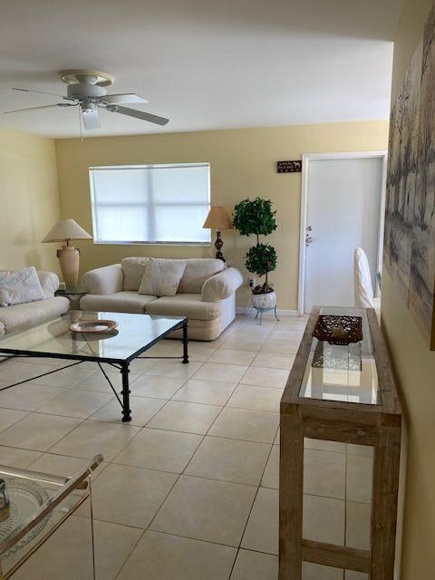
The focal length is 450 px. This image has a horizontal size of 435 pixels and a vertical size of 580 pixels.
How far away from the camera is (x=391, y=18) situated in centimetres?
231

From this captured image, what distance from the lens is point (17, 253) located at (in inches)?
218

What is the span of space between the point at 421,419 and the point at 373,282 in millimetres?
4257

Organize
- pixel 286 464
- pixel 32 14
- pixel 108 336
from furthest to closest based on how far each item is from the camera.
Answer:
1. pixel 108 336
2. pixel 32 14
3. pixel 286 464

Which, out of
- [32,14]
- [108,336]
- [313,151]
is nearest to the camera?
[32,14]

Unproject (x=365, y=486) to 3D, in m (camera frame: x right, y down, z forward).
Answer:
(0.76, 1.00, 2.27)

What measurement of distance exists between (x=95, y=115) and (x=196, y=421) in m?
2.38

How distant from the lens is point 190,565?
1796 millimetres

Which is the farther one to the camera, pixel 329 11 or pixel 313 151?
pixel 313 151

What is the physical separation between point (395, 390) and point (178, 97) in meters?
3.19

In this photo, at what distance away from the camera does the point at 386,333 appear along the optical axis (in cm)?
244

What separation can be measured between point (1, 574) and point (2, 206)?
4.82 metres

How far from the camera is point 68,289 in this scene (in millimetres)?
5543

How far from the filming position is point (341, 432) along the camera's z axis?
151cm

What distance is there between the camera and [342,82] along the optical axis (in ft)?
11.3

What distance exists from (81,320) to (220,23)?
2609 mm

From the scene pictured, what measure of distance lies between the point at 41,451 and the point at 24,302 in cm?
241

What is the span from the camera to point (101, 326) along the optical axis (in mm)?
3656

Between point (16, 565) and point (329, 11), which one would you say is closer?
point (16, 565)

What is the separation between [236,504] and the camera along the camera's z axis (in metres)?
2.15

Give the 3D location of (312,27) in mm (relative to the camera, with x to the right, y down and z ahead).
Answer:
(514, -1425, 2420)

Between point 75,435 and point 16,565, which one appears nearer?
point 16,565

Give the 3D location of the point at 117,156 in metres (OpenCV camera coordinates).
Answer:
(-1.34, -1.79, 5.97)
